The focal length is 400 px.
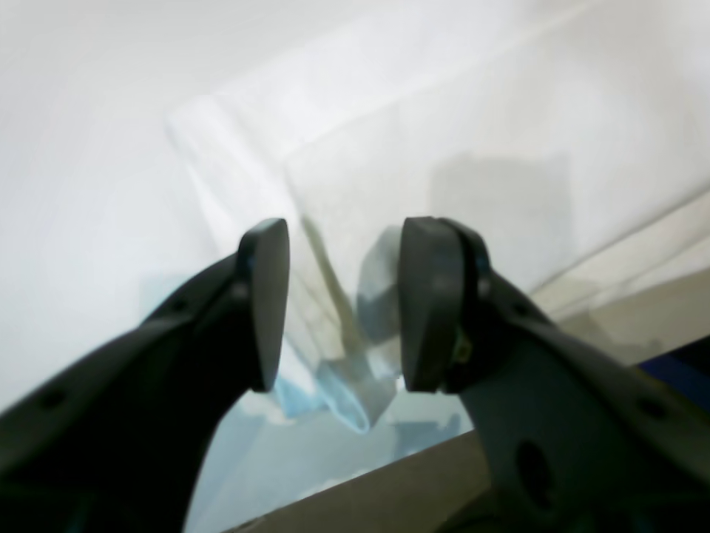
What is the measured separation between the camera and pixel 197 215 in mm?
146

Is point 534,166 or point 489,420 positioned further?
point 534,166

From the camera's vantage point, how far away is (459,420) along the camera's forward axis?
0.184m

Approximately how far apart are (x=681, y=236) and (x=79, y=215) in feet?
0.765

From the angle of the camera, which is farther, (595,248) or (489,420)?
(595,248)

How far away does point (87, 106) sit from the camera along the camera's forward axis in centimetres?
13.2

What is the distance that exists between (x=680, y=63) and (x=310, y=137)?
0.468 feet

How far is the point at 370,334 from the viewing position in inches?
6.44

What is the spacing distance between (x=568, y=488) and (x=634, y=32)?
0.528 feet

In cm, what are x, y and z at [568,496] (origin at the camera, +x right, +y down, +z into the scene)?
(3.5, 3.7, 6.4)

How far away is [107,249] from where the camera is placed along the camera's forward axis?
145 mm

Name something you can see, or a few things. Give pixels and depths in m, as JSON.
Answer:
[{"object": "shirt", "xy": [471, 149], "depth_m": 0.148}]

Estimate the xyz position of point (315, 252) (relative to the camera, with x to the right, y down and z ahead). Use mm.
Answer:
(-15, -5, 151)

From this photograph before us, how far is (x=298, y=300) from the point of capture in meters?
0.156

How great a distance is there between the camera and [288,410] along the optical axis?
0.554 ft

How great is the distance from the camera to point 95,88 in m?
0.131

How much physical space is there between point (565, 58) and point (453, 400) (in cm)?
14.4
